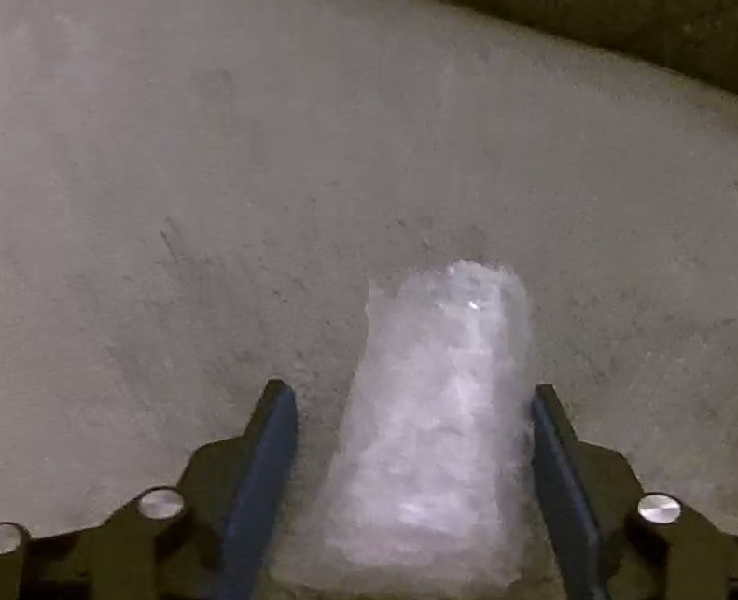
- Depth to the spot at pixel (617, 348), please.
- Around 13.6 centimeters
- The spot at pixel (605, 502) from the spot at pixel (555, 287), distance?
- Around 7.5 centimeters
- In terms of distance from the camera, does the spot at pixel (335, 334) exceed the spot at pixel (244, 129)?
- Nope
